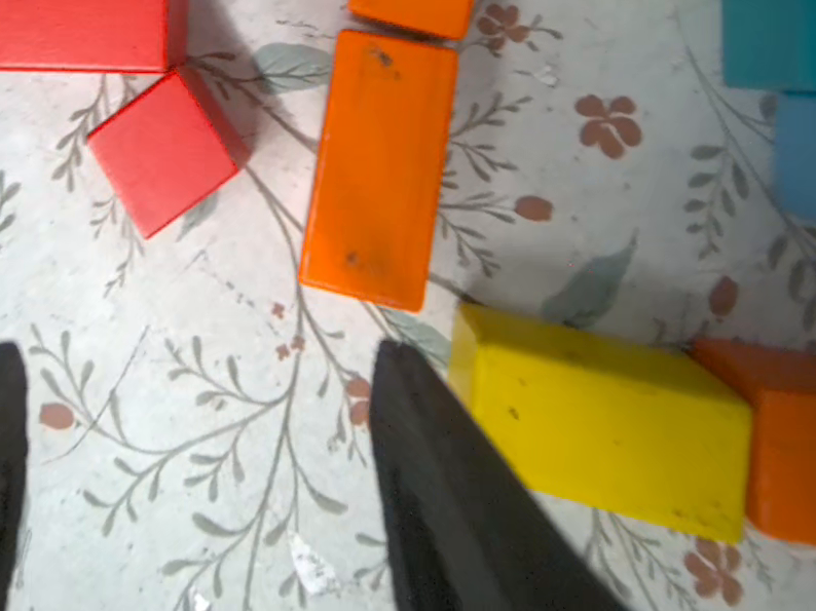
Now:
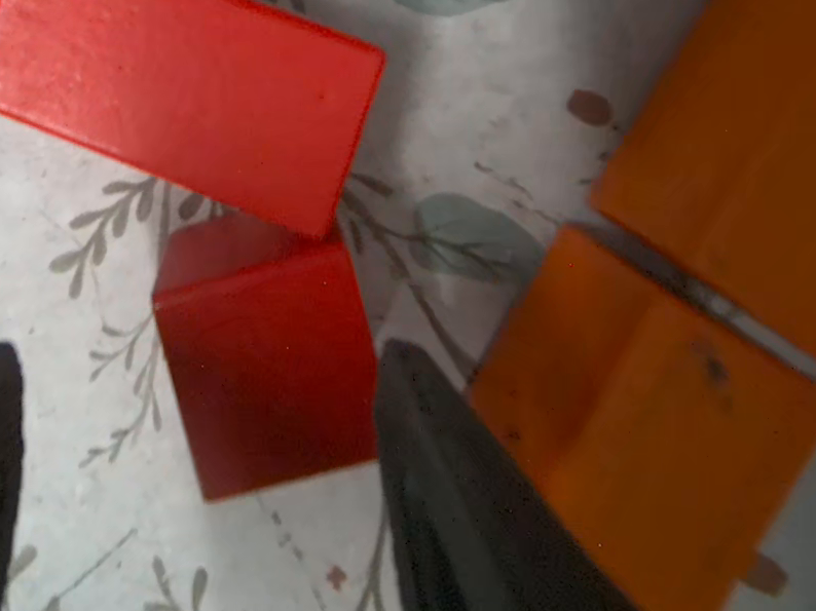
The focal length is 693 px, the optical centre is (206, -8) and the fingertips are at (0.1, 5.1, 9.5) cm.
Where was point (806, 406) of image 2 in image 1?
[441, 60]
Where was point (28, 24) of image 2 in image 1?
out of view
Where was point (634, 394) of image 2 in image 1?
[347, 91]
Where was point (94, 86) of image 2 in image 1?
[24, 36]
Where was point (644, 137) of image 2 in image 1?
out of view
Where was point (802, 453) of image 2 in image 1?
[449, 88]
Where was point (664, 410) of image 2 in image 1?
[365, 91]
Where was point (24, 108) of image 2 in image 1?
out of view
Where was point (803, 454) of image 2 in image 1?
[450, 89]
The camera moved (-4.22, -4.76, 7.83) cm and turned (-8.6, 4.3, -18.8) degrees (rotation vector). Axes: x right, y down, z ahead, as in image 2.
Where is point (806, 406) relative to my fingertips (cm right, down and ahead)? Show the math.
In image 1: (441, 60)
Lens distortion: small
Without the rotation = (441, 60) rotated by (8.6, -4.3, 18.8) degrees = (366, 19)
Disparity in x = 366 - 806 = -440 px
Pixels from centre = 366 - 206 = 160 px
Depth = (focal length · move right - pixels from centre · move ahead) / disparity = (693 · (-4.22) - 160 · 7.83) / (-440) = (-2924.46 - 1252.8) / (-440) = -4177.26 / (-440) = 9.5 cm
Right of the camera ≈ 8.2 cm
Down from the camera ≈ 5.3 cm
Offset = (right, down, depth) - fingertips = (8.2, 5.3, 9.5) - (0.1, 5.1, 9.5) = (8.1, 0.2, 0.0) cm
Between the fingers? no
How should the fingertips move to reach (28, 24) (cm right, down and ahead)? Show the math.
In image 1: out of view, so can't triangulate
Depth ≈ 10.3 cm
Right of the camera = (x - centre x) · depth / focal length = (28 - 206) · 10.3 / 693 = -2.6 cm
Down from the camera = (y - centre y) · depth / focal length = (24 - (-8)) · 10.3 / 693 = 0.5 cm
Offset = (right, down, depth) - fingertips = (-2.6, 0.5, 10.3) - (0.1, 5.1, 9.5) = (-2.7, -4.6, 0.8) cm
Between the fingers? no
